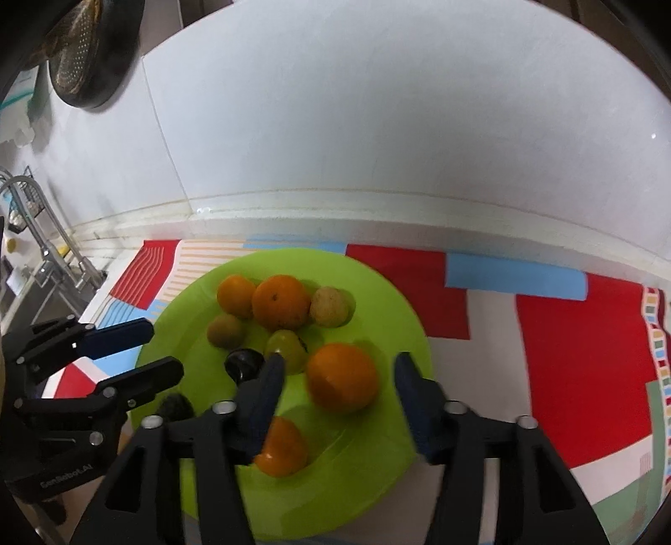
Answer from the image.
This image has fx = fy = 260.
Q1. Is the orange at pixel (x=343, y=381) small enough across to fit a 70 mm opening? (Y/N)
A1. Y

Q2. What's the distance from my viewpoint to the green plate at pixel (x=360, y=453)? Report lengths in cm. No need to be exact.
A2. 12

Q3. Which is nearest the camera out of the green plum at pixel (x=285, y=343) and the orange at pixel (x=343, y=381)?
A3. orange

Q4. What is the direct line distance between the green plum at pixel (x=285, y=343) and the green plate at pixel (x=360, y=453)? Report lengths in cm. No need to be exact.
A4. 8

